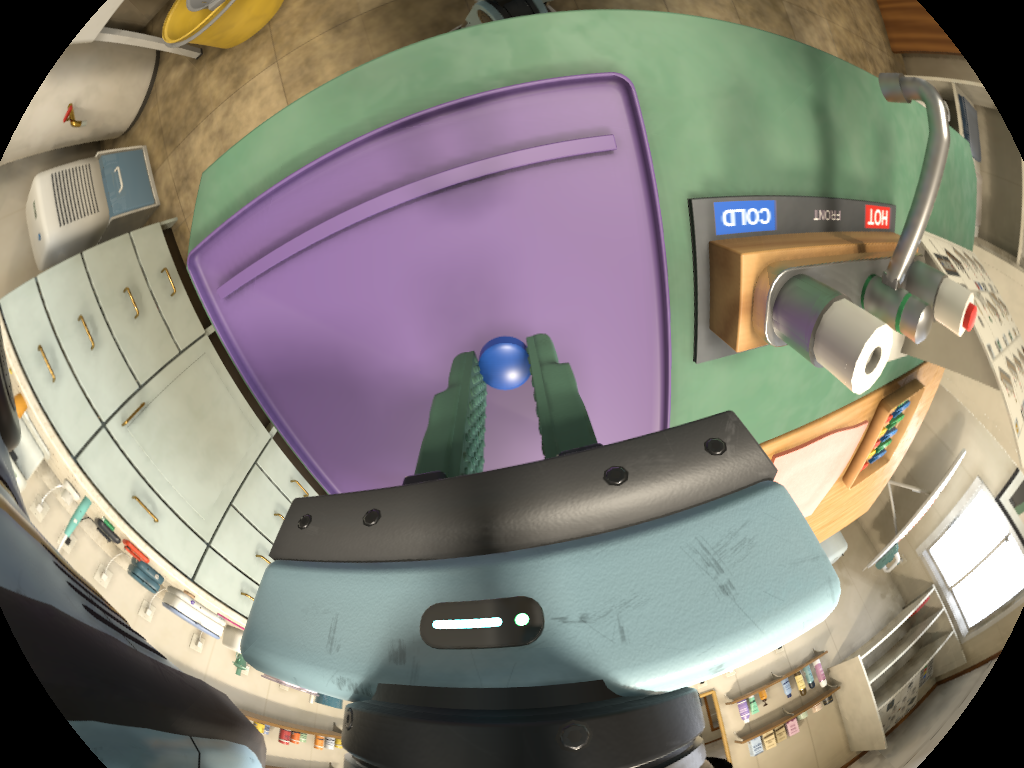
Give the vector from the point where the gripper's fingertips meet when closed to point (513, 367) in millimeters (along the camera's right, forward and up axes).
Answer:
(4, -6, -3)

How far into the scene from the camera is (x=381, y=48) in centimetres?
56.6

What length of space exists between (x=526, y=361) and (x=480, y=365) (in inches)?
0.79

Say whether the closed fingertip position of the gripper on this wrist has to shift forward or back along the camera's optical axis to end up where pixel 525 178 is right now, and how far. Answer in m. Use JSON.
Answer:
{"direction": "forward", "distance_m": 0.020}

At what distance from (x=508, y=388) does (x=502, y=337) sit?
23 millimetres

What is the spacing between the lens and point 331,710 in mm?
1153

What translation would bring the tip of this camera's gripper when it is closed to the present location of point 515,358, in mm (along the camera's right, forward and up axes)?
(4, -8, 1)

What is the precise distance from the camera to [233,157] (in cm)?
14.1

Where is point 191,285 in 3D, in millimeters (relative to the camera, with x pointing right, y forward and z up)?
(-1290, 874, 397)

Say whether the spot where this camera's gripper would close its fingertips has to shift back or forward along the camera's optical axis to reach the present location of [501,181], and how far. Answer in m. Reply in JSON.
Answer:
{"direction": "forward", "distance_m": 0.020}

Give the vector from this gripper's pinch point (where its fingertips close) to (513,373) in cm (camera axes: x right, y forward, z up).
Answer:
(0.4, -0.4, -0.5)

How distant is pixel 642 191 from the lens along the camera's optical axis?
176mm

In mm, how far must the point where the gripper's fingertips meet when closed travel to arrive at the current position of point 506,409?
114

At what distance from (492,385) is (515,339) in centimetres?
2.3

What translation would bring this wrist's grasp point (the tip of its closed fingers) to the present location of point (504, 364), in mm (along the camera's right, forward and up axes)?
(0, -7, -1)

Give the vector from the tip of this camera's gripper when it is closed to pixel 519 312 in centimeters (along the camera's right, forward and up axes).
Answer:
(0.8, 6.7, 3.7)

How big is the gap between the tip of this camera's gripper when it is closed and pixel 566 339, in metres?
0.092

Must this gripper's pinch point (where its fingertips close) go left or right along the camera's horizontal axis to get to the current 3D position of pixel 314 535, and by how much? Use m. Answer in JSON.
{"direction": "left", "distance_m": 0.042}

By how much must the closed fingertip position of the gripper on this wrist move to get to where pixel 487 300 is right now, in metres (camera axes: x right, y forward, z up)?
(-0.013, 0.062, 0.044)

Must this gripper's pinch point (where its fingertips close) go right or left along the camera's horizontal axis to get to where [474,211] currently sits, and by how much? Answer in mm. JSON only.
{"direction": "left", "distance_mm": 19}
